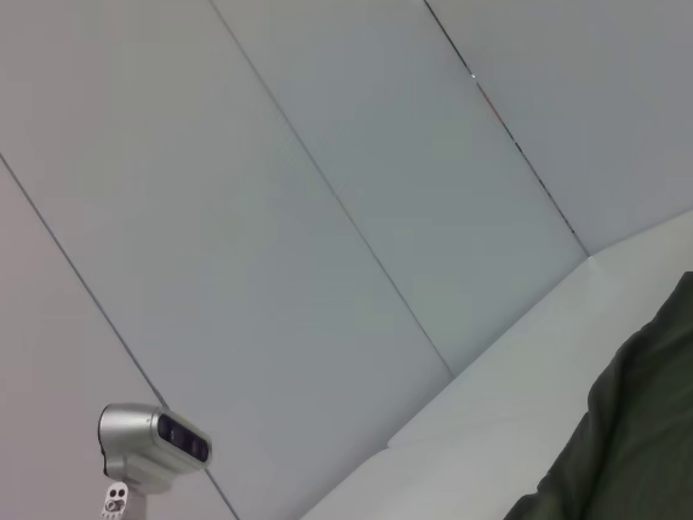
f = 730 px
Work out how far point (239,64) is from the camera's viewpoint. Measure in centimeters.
110.8 cm

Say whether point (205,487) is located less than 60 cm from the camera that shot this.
no

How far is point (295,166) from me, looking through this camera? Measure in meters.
1.093 m

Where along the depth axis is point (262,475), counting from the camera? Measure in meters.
0.907 m

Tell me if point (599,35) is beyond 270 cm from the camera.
no

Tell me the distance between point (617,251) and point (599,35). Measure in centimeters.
33.8 cm

